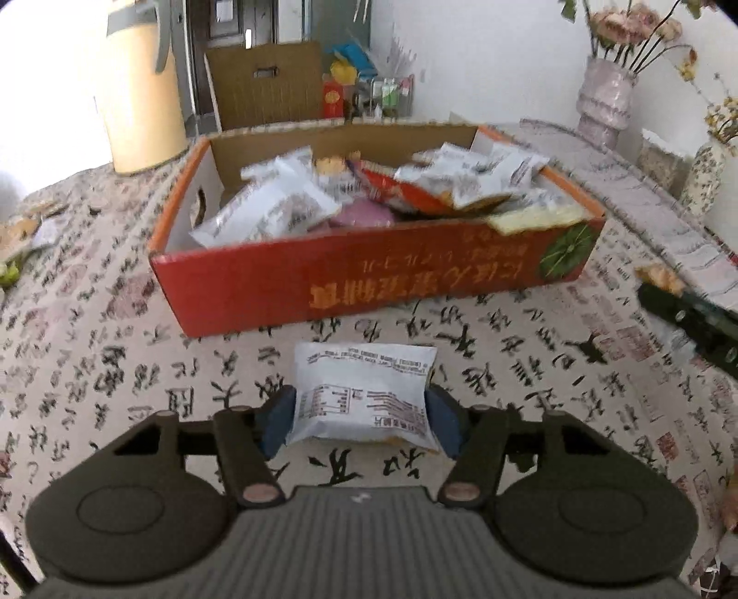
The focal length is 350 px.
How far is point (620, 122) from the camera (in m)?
0.497
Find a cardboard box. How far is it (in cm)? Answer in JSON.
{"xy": [265, 84], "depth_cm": 93.4}
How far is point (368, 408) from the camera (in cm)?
13.5
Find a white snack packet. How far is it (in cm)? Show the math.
Position in the image: (357, 391)
Edges: (362, 441), (367, 344)
Apparent span = sqrt((367 - 362)**2 + (441 - 344)**2) = 97 px
Actual span ~ 4.2 cm
Depth = focal length * actual span / apparent span = 350 * 4.2 / 97 = 15.2 cm
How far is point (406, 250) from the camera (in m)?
0.196
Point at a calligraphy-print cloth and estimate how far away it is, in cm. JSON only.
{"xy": [96, 354], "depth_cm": 19.4}
